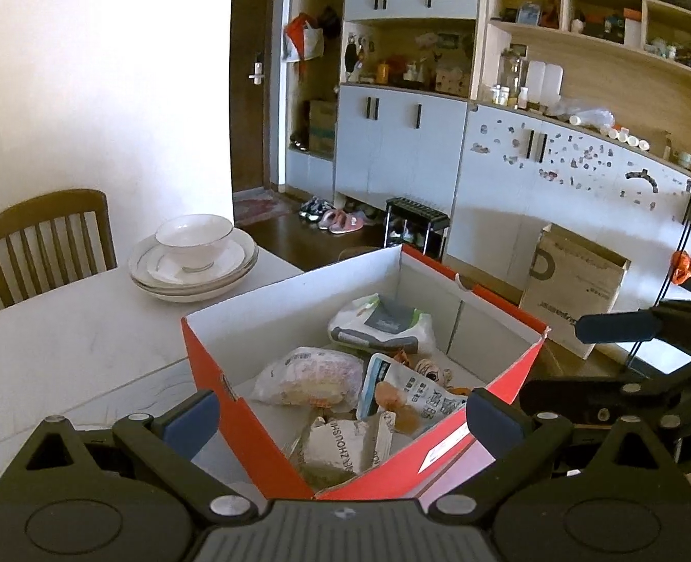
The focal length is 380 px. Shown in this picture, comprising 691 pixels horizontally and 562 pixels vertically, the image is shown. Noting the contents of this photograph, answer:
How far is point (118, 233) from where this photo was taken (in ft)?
3.767

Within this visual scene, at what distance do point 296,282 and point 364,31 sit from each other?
2.588 m

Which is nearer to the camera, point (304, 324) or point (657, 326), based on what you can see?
point (657, 326)

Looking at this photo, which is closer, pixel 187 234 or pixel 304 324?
pixel 304 324

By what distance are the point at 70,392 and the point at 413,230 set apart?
212.1 centimetres

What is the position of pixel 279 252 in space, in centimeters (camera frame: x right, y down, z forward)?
(-39.8, -17.3, 232.2)

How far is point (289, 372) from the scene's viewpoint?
32.2 centimetres

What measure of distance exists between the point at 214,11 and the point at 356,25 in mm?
1571

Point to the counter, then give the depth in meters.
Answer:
(55, 328), 0.446 meters

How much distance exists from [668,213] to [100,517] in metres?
1.869

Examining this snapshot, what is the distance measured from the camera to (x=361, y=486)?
0.700 ft

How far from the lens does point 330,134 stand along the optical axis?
2.666 meters

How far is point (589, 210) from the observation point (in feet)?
4.918

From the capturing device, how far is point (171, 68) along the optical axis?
102.2 centimetres

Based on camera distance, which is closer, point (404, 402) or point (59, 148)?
point (404, 402)

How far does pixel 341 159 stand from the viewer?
8.640 feet

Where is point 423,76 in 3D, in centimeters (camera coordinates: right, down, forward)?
(50.2, -132.3, 221.5)

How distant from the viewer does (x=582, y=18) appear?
4.340ft
